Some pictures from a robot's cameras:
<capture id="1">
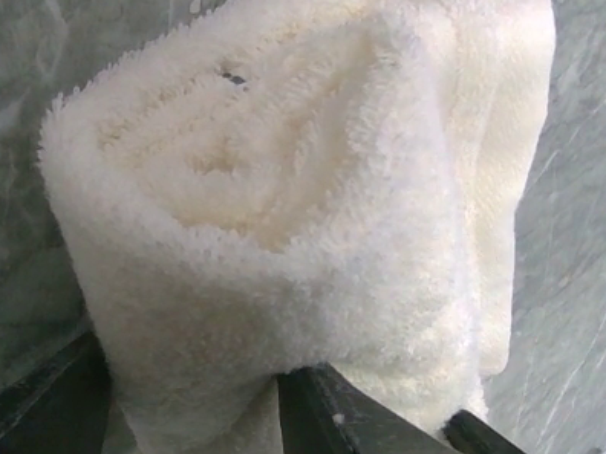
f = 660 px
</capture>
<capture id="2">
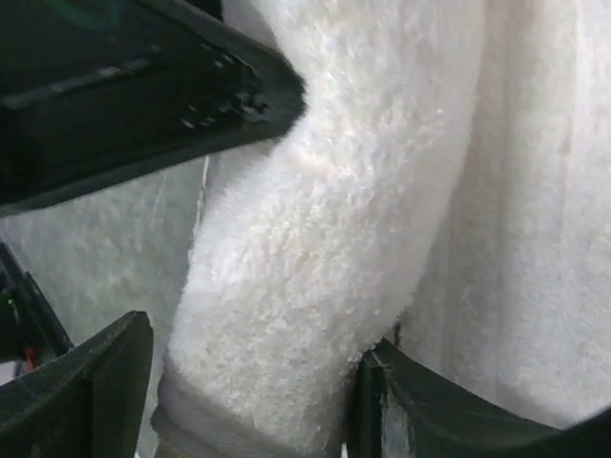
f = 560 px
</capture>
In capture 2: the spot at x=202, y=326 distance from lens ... 119 millimetres
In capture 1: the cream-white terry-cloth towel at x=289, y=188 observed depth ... 120 millimetres
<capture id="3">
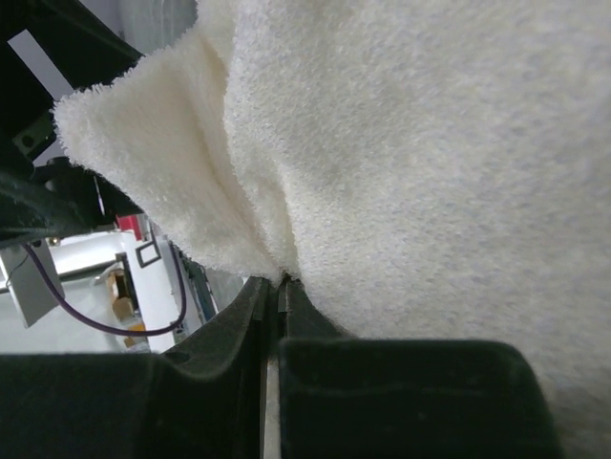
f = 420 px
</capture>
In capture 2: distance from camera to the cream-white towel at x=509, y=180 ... 130 millimetres
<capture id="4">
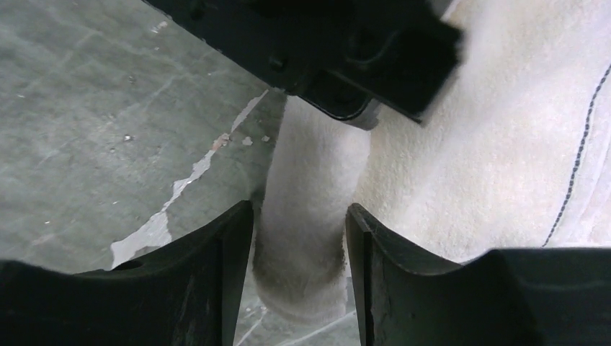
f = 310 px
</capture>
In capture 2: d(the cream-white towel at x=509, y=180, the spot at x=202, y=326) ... 75 millimetres
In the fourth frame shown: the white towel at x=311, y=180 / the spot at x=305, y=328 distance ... 103 millimetres
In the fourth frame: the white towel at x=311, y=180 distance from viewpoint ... 129 millimetres
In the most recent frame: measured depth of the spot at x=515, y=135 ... 151 millimetres
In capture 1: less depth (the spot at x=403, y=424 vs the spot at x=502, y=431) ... The spot at x=403, y=424
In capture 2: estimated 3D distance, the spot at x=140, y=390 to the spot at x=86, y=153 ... 59 millimetres
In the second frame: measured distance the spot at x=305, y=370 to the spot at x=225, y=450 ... 25 millimetres
